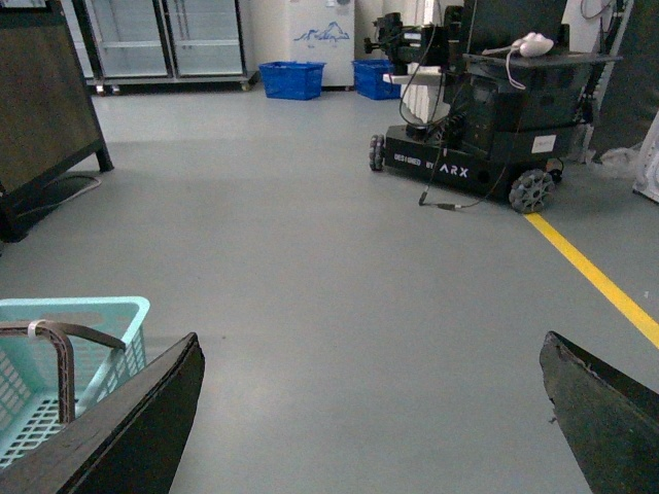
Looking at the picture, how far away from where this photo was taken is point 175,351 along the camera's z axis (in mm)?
88

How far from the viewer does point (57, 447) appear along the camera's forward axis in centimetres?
6.5

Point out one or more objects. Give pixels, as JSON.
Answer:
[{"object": "basket", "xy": [103, 309]}]

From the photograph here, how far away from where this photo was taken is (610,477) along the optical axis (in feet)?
0.255

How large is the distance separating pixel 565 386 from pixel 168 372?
3.32 inches

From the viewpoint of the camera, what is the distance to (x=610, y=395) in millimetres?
76

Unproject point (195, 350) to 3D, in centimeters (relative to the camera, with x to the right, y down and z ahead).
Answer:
(-3.2, 2.3, 9.6)

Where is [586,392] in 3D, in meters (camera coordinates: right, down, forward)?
(0.051, 0.028, 0.082)

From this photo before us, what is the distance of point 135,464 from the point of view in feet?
0.240

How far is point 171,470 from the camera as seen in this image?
84 mm

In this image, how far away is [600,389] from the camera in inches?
3.07

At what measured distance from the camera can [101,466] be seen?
0.065 m
